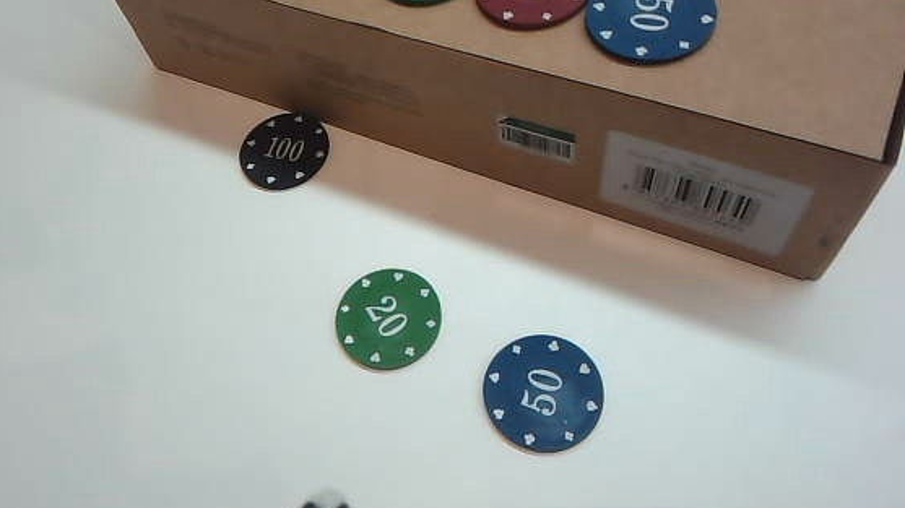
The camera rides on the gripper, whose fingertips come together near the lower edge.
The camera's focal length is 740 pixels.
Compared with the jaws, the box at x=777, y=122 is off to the right.
